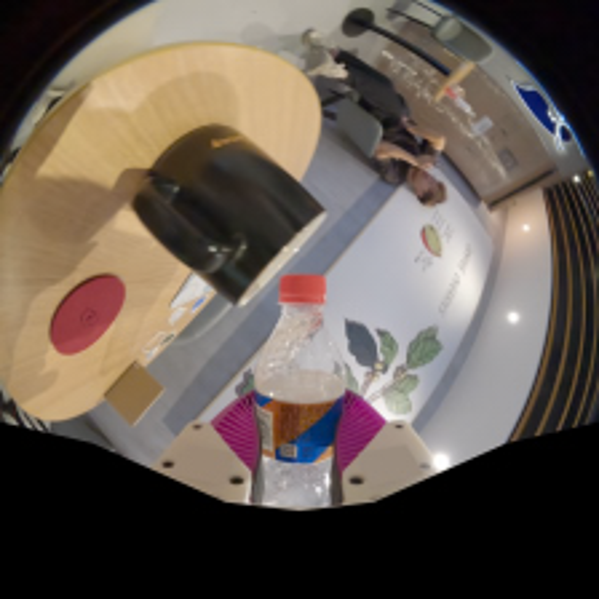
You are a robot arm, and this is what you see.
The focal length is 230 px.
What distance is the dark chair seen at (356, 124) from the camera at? About 117 centimetres from the camera.
